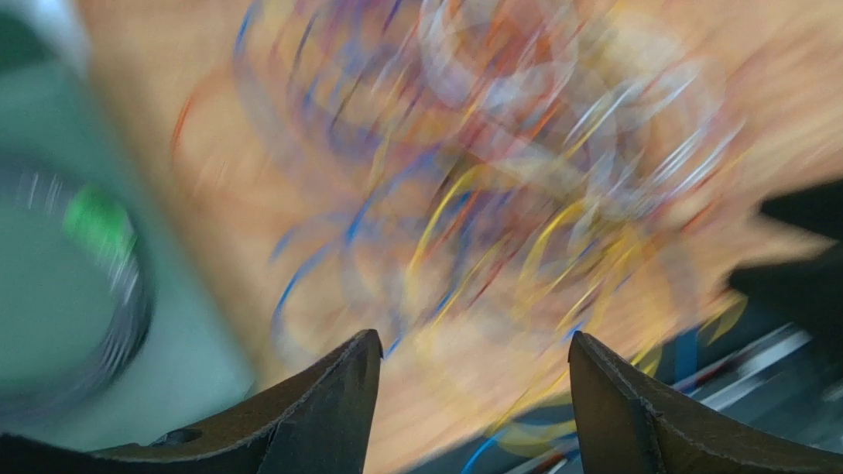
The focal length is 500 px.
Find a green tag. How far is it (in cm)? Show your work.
Pixel: (96, 218)
Edges: (84, 247), (117, 203)
Apparent size = sqrt((117 - 84)**2 + (247 - 203)**2) = 55 px
True size ~ 2.6 cm
Distance = focal length * true size / apparent size = 500 * 2.6 / 55 = 23.6 cm
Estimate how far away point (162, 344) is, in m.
0.248
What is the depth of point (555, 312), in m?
0.319
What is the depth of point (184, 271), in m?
0.253
